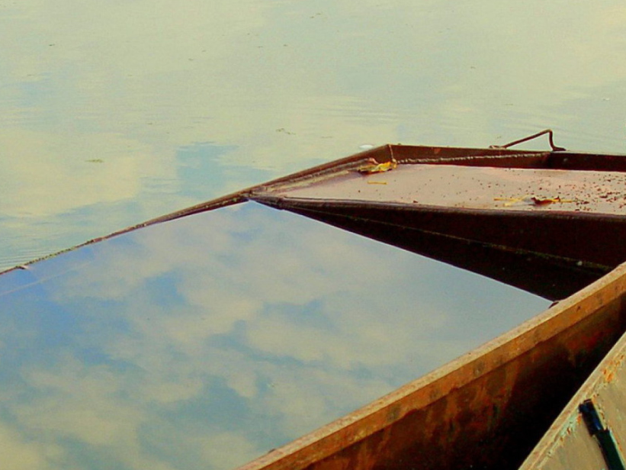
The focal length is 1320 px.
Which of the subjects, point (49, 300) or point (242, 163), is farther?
point (242, 163)

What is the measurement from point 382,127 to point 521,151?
1922 millimetres

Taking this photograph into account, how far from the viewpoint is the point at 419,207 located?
26.1 feet

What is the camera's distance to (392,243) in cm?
802

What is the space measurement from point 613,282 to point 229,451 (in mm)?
1872

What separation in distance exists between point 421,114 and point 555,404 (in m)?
5.51

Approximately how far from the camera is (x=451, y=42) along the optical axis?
40.8 feet

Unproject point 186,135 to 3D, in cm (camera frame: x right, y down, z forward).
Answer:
(-102, -80, 1064)

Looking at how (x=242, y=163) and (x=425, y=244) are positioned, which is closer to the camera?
(x=425, y=244)

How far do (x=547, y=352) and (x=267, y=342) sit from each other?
1.83 m

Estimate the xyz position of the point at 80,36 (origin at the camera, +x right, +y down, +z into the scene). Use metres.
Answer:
(-2.17, -1.85, 12.37)

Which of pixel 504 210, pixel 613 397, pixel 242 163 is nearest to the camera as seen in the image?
pixel 613 397

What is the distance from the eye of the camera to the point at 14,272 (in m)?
7.69

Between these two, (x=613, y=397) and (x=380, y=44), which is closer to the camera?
(x=613, y=397)

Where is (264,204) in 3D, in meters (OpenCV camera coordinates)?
(-0.31, -0.19, 8.43)

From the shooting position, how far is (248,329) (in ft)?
23.4

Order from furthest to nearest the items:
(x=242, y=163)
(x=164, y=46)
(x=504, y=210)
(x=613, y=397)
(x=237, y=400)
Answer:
(x=164, y=46)
(x=242, y=163)
(x=504, y=210)
(x=237, y=400)
(x=613, y=397)

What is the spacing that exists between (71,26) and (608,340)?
7923 millimetres

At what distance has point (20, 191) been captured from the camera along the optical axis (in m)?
9.76

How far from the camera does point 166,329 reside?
7.07 meters

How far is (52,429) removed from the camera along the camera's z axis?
616 centimetres

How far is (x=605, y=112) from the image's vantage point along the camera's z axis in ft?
36.4

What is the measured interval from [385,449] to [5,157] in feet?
19.7
